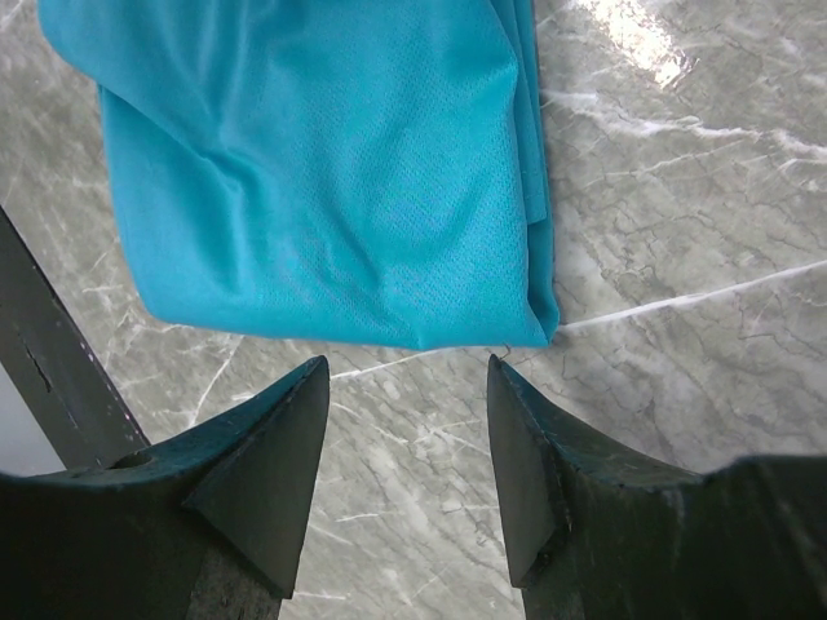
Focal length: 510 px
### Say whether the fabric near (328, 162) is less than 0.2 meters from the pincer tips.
Yes

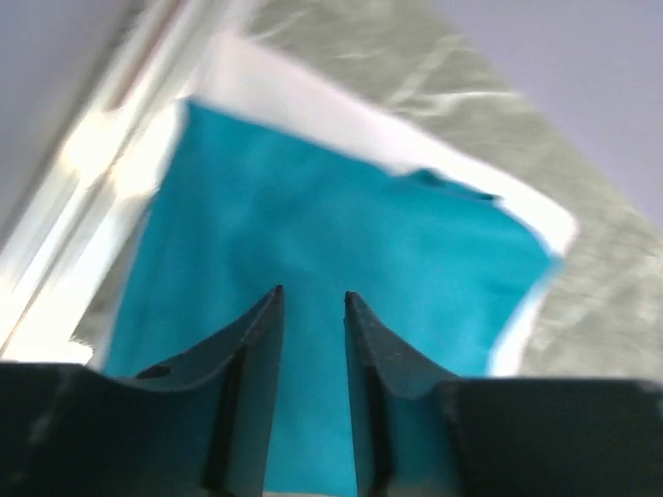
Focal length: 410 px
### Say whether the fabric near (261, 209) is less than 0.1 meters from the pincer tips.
Yes

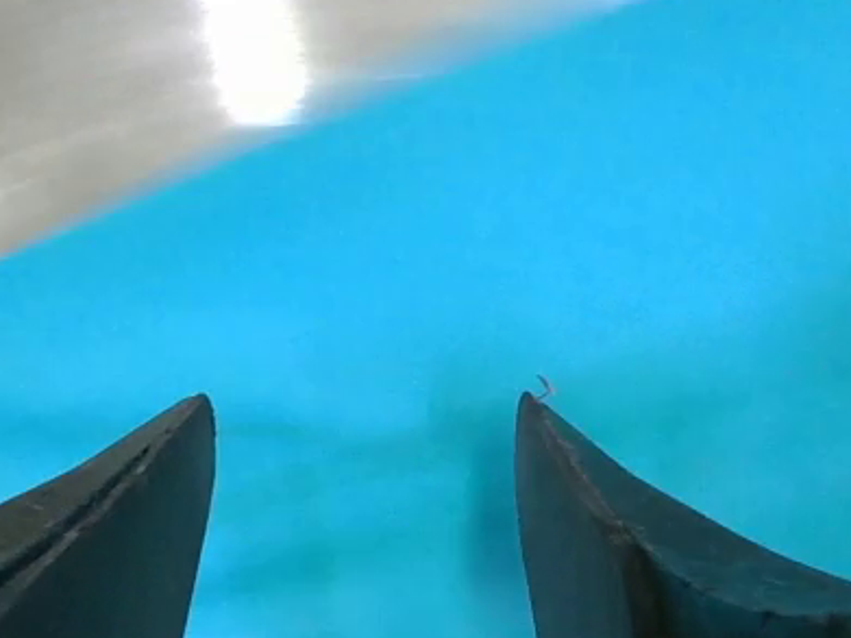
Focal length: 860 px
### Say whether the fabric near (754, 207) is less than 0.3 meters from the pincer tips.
Yes

